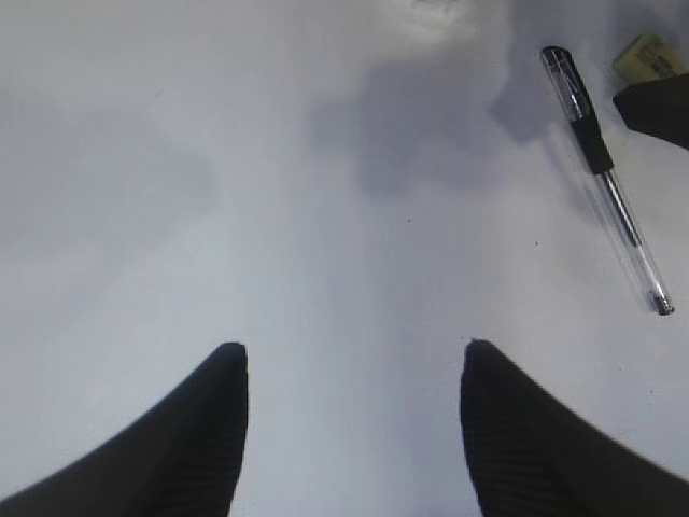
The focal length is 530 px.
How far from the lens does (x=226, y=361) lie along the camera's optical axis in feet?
0.348

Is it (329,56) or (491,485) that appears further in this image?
(329,56)

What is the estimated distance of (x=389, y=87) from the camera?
0.261 metres

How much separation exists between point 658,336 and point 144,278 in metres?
0.267

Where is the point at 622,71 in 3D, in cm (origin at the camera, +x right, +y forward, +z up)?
(14.1, 27.0, 8.6)

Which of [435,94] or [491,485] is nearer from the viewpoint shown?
[491,485]

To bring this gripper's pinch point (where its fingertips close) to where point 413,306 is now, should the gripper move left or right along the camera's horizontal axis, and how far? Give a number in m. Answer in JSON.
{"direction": "right", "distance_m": 0.033}

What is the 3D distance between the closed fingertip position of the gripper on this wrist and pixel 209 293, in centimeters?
15.3

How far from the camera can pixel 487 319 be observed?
0.898 ft

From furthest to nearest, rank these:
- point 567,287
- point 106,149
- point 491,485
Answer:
point 567,287 > point 106,149 > point 491,485

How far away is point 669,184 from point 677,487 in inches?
10.11

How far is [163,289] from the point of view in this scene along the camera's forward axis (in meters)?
0.255

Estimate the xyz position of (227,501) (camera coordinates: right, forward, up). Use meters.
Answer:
(-0.023, 0.104, -0.051)

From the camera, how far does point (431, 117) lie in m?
0.264

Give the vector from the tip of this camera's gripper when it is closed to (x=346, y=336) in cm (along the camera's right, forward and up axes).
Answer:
(-0.1, 14.6, -1.6)

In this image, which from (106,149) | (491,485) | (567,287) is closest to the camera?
(491,485)

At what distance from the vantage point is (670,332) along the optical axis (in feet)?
0.938

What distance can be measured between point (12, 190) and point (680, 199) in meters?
0.331

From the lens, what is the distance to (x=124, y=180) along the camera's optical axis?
0.250 meters

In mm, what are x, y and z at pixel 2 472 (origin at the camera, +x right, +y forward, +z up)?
(-162, 252, -110)

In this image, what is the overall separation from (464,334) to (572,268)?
0.066m

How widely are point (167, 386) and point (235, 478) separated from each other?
16.3 cm

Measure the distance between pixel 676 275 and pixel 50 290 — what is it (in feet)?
1.036

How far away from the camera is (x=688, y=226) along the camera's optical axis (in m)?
0.283

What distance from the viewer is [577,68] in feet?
0.887

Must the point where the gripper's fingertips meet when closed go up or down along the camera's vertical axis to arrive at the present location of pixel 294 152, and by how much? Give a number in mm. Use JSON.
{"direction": "up", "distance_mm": 75}

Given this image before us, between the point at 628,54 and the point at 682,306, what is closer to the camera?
the point at 628,54
